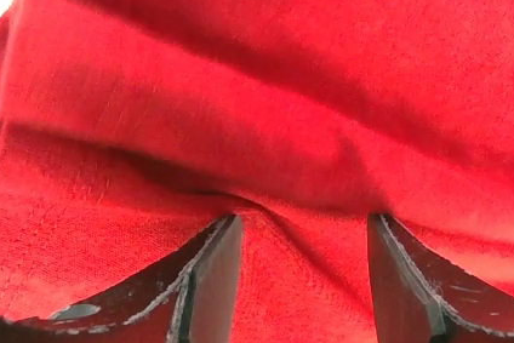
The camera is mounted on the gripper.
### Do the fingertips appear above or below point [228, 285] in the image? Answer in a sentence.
In the image, the fingertips are above point [228, 285].

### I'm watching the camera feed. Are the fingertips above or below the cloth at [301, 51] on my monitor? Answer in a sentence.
In the photo, the fingertips are below the cloth at [301, 51].

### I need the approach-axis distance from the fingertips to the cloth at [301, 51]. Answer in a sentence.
The forward offset of the cloth from the gripper's fingertips along the gripper's pointing direction is 3.0 cm.

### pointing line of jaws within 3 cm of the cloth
No.

